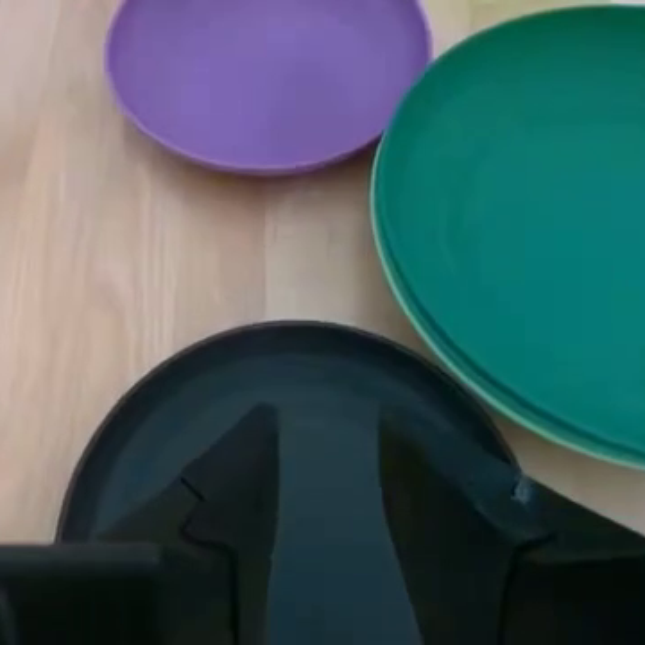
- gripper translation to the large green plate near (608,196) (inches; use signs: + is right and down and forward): 7, 0, 8
